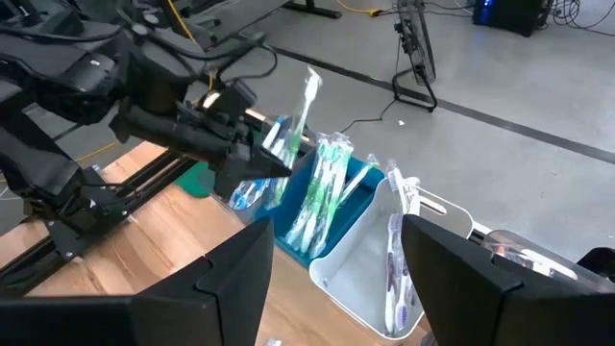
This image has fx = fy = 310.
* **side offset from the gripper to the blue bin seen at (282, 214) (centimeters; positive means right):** -6
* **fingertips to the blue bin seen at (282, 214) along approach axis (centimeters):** 36
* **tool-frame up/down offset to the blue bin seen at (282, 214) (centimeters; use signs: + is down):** 19
